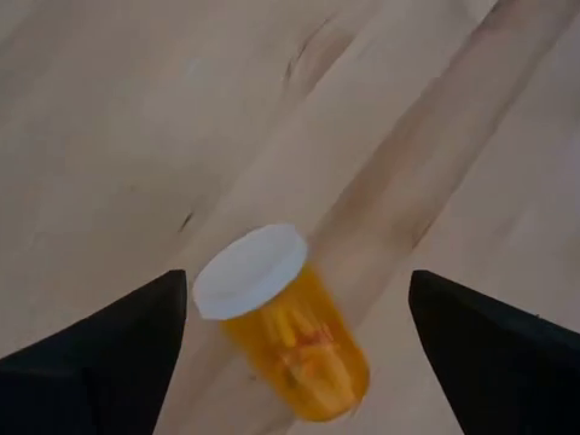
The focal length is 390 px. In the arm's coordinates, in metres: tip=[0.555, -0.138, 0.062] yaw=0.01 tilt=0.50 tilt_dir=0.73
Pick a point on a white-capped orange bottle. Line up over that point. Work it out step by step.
White-capped orange bottle: pixel (259, 289)
Spot straight below the gripper: (280, 280)
Gap right in the picture ≈ -0.007 m
Gap up in the picture ≈ -0.002 m
Picture right, in the arm's axes = (cos(yaw), sin(yaw)) = (cos(0.01), sin(0.01)) = (1.000, 0.010)
Picture up, in the arm's axes = (-sin(yaw), cos(yaw)) = (-0.010, 1.000)
Move = gap right × picture right + gap up × picture up = -0.007 × (1.000, 0.010) + (-0.002) × (-0.010, 1.000) = (-0.007, -0.002) m
Goal = tip + move = (0.555, -0.138) + (-0.007, -0.002) = (0.548, -0.140) m
Length of the move = √((-0.007)² + (-0.002)²) = 0.007 m
Lined up before the move (within 0.02 m)? 0.007 < 0.02, so yes
